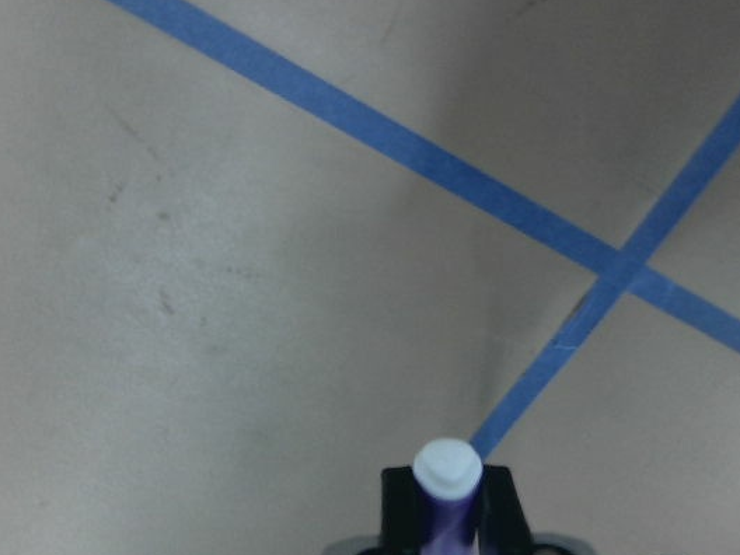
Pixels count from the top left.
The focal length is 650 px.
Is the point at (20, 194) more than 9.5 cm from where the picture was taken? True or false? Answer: true
